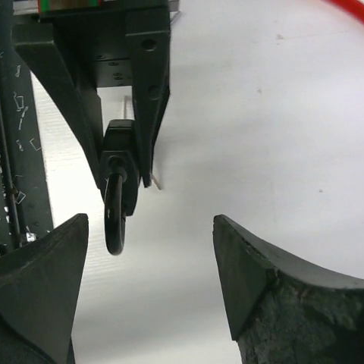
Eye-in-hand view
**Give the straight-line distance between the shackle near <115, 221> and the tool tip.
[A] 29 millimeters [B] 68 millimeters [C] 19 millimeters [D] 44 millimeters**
[C] 19 millimeters

